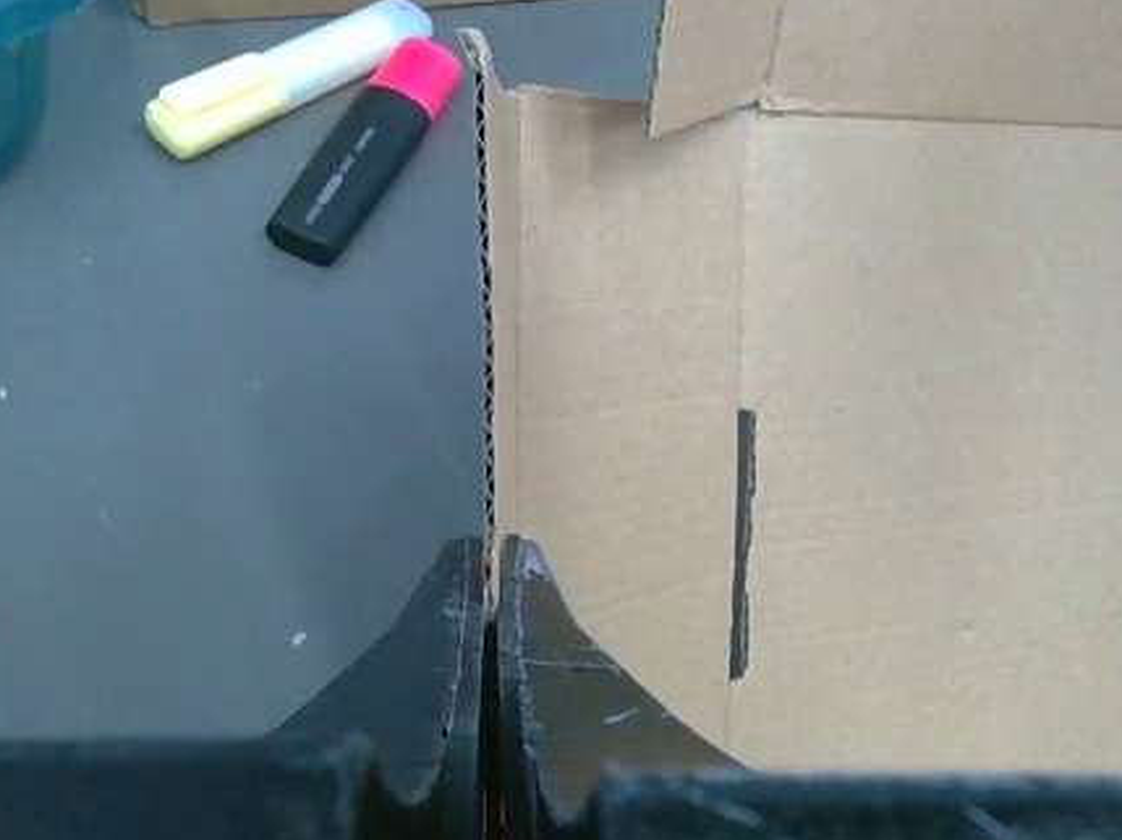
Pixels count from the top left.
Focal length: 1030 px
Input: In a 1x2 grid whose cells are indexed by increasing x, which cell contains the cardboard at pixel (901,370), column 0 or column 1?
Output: Column 1.
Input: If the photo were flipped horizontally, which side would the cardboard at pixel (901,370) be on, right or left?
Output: Left.
